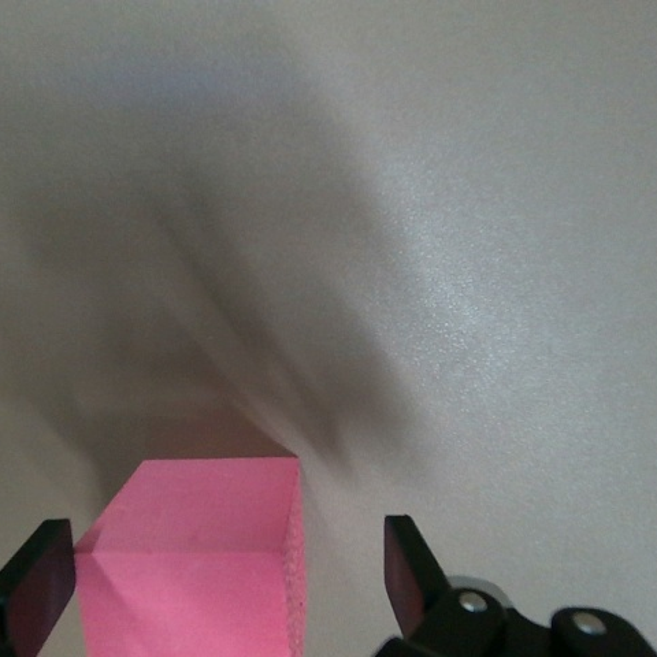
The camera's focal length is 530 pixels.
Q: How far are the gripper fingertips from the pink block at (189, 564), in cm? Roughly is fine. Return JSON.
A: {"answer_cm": 3}
